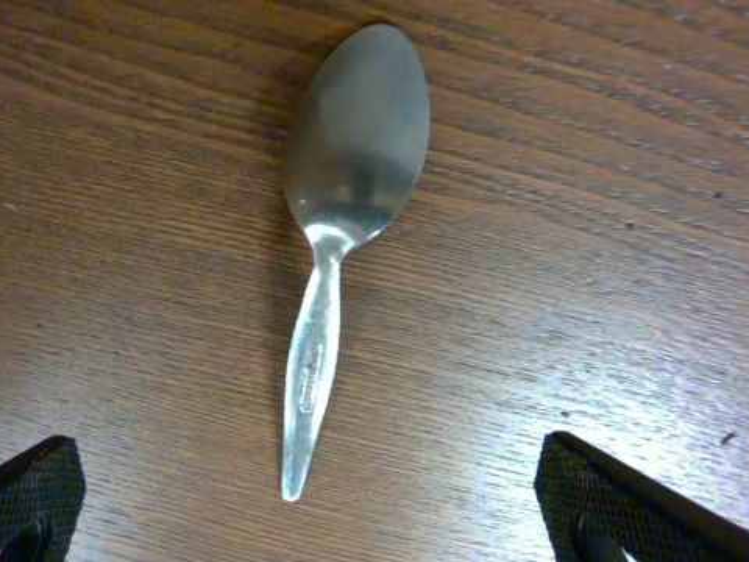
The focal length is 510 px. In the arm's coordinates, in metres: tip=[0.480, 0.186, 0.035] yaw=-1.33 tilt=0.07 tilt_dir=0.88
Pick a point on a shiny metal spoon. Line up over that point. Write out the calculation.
Shiny metal spoon: at (362, 125)
Spot straight below the gripper: (316, 364)
Error right in the image ~ 0.008 m
Error up in the image ~ 0.058 m
Image right, in the arm's axes = (cos(yaw), sin(yaw)) = (cos(-1.33), sin(-1.33)) = (0.238, -0.971)
Image up, in the arm's axes = (-sin(yaw), cos(yaw)) = (0.971, 0.238)
Move = error right * image right + error up * image up = 0.008 * (0.238, -0.971) + 0.058 * (0.971, 0.238) = (0.058, 0.006) m
Target = tip + move = (0.480, 0.186) + (0.058, 0.006) = (0.538, 0.192) m
Length of the move = sqrt(0.058**2 + 0.006**2) = 0.058 m
Lined up before the move (within 0.02 m)? 0.058 >= 0.02, so no
